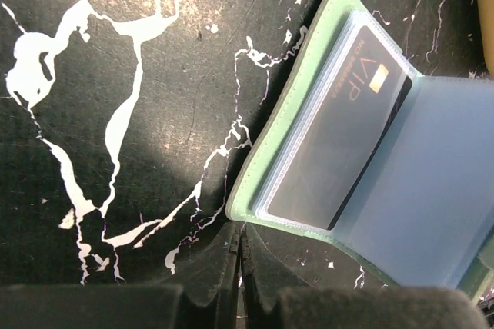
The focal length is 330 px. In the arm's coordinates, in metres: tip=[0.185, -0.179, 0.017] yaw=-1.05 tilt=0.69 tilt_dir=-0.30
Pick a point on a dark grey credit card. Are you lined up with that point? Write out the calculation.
Dark grey credit card: pixel (371, 86)
Spot straight below the gripper: (234, 223)
Error right in the image ≈ 0.062 m
Error up in the image ≈ 0.058 m
Image right, in the arm's axes = (cos(yaw), sin(yaw)) = (cos(-1.05), sin(-1.05)) = (0.498, -0.867)
Image up, in the arm's axes = (-sin(yaw), cos(yaw)) = (0.867, 0.498)
Move = error right * image right + error up * image up = 0.062 * (0.498, -0.867) + 0.058 * (0.867, 0.498) = (0.081, -0.025) m
New position = tip + move = (0.185, -0.179) + (0.081, -0.025) = (0.266, -0.204) m
Distance to move = sqrt(0.081^2 + (-0.025)^2) = 0.085 m
Lined up (within 0.02 m)? 0.085 >= 0.02, so no
